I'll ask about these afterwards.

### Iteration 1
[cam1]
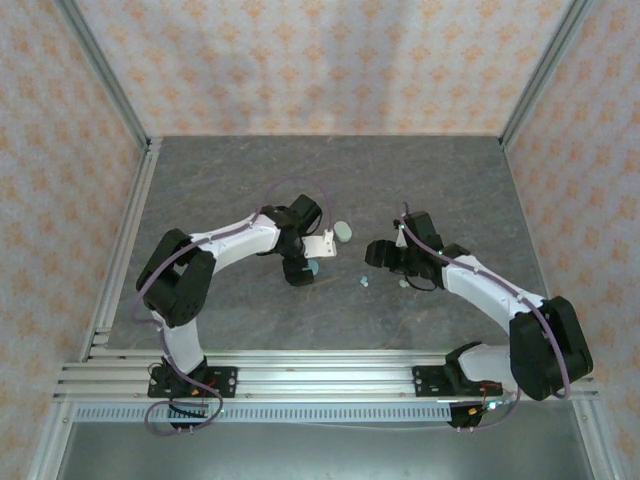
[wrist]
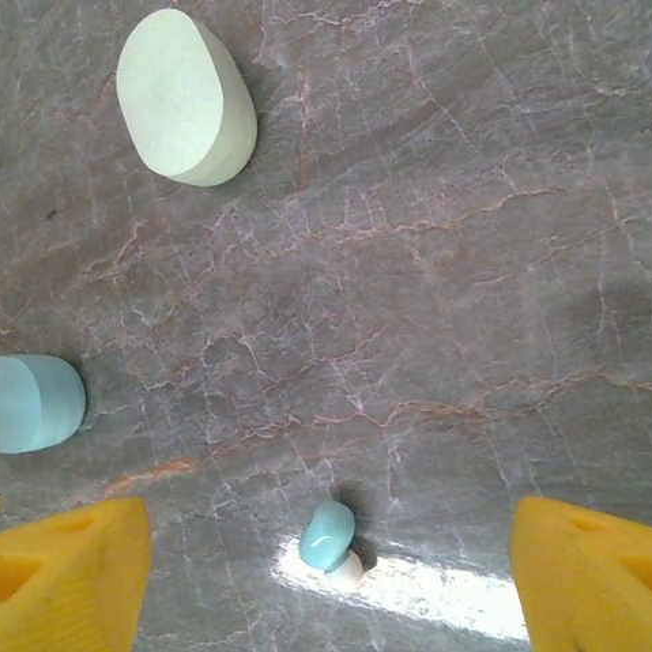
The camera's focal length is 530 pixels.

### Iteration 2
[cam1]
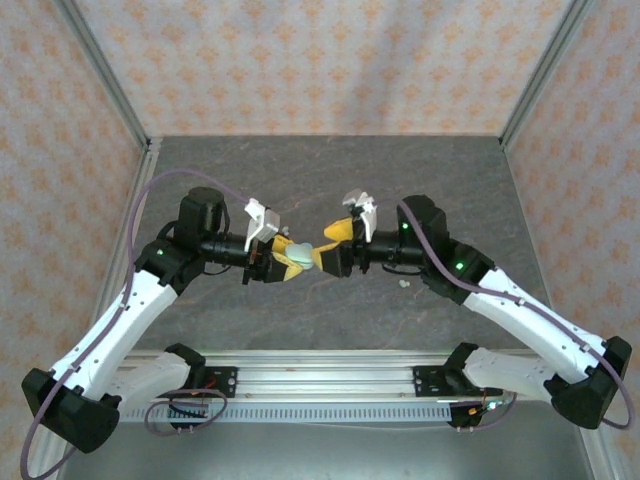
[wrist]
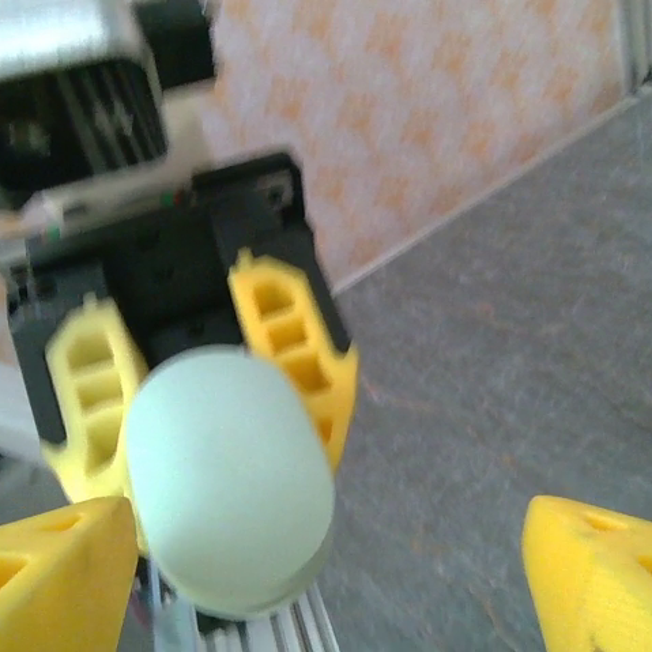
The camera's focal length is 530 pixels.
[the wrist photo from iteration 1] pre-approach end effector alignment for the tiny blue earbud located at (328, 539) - 0.0 cm left / 5.5 cm down
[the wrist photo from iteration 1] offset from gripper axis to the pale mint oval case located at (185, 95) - 4.6 cm left / 6.3 cm up
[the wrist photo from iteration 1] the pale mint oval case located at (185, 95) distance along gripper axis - 11.6 cm
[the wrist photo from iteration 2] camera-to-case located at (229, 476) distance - 10.8 cm
